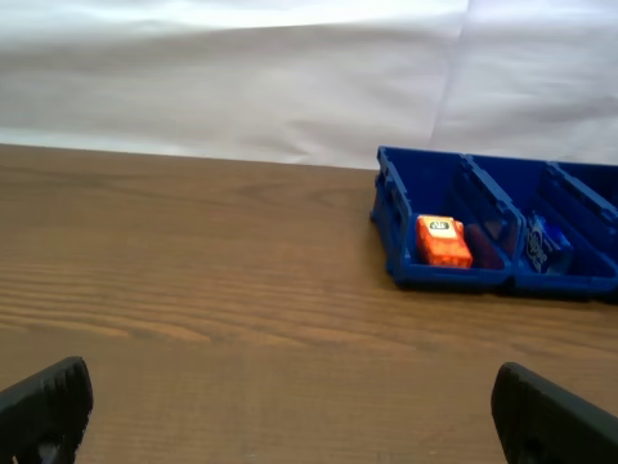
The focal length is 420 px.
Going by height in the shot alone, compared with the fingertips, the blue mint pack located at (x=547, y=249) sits higher.
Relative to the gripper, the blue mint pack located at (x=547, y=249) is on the right.
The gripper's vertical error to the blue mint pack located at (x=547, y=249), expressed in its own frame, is 116 mm down.
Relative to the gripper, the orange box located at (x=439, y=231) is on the right.
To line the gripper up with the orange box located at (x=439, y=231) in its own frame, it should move 128 mm right and 98 mm down.
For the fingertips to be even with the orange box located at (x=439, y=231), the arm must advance 287 mm.
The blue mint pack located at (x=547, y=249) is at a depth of 394 mm.
